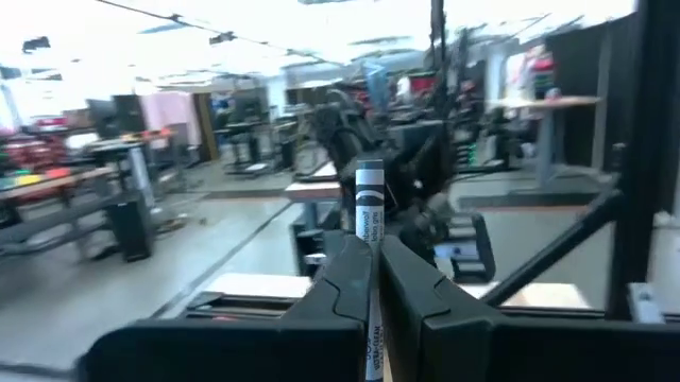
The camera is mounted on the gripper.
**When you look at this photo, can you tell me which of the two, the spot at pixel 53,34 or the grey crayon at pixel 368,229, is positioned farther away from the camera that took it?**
the spot at pixel 53,34

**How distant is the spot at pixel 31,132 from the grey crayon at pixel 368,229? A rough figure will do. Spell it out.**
four hundred sixty-three centimetres

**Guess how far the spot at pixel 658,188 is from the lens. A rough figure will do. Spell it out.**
forty-two centimetres

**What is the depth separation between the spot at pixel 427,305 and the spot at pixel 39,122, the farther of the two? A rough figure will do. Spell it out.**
three hundred sixty-one centimetres

